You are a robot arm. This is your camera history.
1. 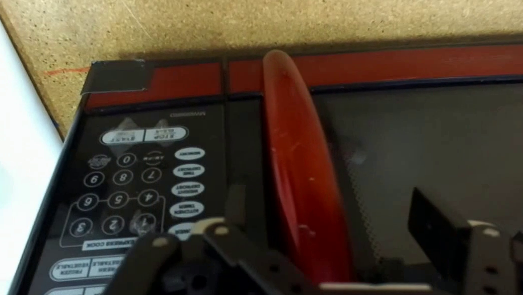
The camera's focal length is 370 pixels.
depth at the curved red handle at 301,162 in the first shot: 156mm.
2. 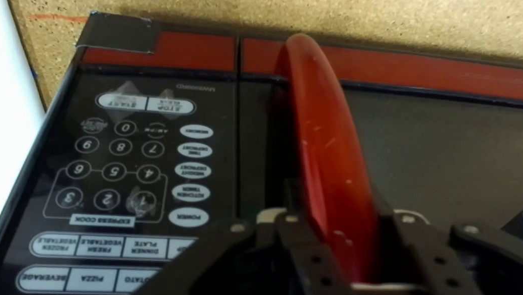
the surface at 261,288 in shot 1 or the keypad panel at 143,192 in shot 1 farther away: The keypad panel at 143,192 in shot 1.
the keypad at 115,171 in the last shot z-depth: 171mm.
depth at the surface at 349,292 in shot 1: 94mm.
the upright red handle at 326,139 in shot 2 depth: 148mm.
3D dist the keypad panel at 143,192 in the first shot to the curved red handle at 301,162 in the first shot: 91mm.
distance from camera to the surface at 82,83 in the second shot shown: 204mm.
